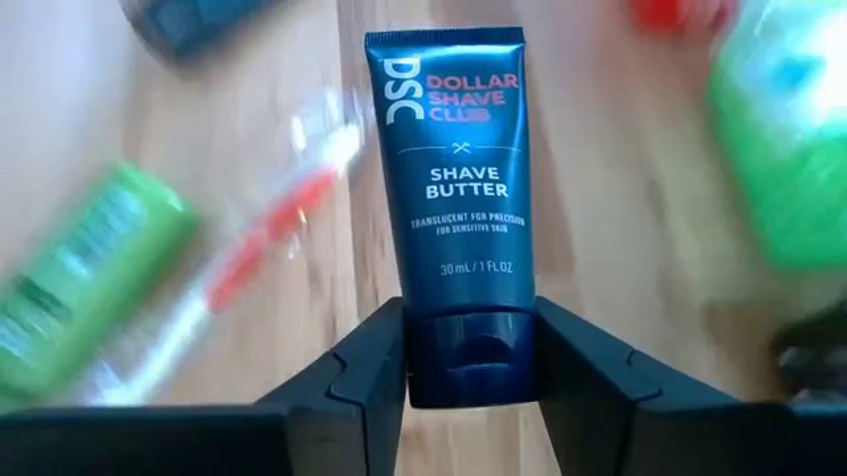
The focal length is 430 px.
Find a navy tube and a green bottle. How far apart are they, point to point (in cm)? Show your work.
Navy tube: pixel (447, 78), depth: about 9.8 cm
Green bottle: pixel (77, 290), depth: about 14.4 cm
Offset across the image: about 13.5 cm
Depth offset = 14.4 - 9.8 = 4.6 cm
Distance = sqrt(offset across the image^2 + depth offset^2) = sqrt(13.5^2 + 4.6^2) = 14.3 cm
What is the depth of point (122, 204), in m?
0.153
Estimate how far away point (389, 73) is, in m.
0.099
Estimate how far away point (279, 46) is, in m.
0.203
